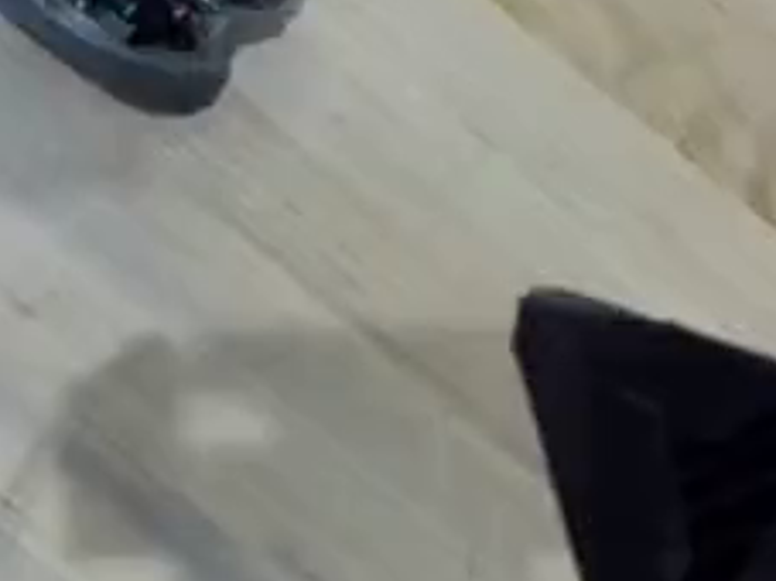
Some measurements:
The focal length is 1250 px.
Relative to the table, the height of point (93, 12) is 29 mm.
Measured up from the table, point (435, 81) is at 0 mm.
